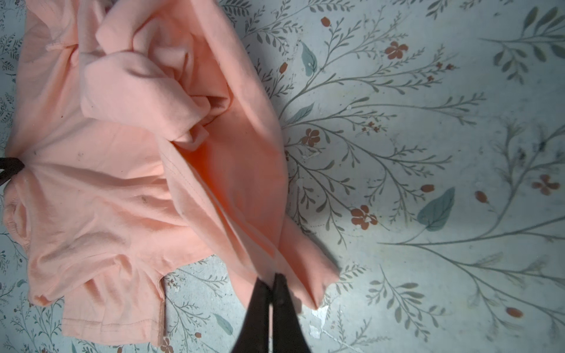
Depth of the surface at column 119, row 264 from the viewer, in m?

approx. 0.219 meters

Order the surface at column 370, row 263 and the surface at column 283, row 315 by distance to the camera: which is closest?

the surface at column 283, row 315

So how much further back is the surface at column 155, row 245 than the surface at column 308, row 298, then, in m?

approx. 0.035 meters

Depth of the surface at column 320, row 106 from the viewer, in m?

approx. 0.175 meters

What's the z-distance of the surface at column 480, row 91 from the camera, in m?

approx. 0.139 meters

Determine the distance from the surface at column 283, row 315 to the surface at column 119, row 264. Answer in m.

approx. 0.234 meters

